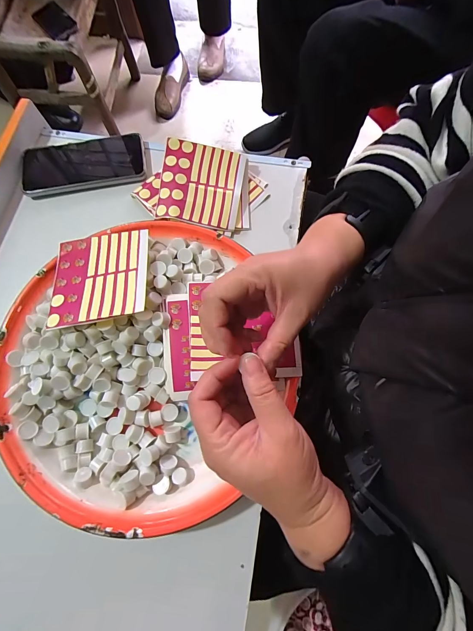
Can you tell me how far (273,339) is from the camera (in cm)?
20.7

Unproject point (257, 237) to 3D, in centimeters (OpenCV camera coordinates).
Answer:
(2.7, -10.0, 36.6)

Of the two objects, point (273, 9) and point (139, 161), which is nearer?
point (139, 161)

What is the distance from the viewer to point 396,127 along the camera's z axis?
0.261 m

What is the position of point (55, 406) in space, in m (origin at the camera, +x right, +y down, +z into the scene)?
(-0.187, 0.093, 0.293)

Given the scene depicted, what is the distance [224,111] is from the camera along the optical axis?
1030 mm

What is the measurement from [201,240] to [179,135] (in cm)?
87.9

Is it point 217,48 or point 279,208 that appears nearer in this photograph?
point 279,208

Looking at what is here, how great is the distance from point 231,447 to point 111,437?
6.63 inches

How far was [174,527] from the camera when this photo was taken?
0.254 meters

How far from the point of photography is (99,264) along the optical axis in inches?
11.91

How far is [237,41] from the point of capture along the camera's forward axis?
3.818 ft

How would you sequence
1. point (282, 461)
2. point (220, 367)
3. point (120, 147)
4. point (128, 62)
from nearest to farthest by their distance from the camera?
point (282, 461)
point (220, 367)
point (120, 147)
point (128, 62)

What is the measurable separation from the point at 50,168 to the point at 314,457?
0.468 m

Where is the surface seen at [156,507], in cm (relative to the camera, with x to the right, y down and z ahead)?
(-7.6, 18.2, 27.0)

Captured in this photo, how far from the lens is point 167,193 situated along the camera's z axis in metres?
0.350

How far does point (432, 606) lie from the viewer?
0.570ft

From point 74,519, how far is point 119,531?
1.68 inches

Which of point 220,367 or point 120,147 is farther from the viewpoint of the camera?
point 120,147

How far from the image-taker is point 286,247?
1.191 feet

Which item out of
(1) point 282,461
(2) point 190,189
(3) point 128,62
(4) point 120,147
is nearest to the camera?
(1) point 282,461

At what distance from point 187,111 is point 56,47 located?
434mm

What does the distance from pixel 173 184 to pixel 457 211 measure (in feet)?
0.997
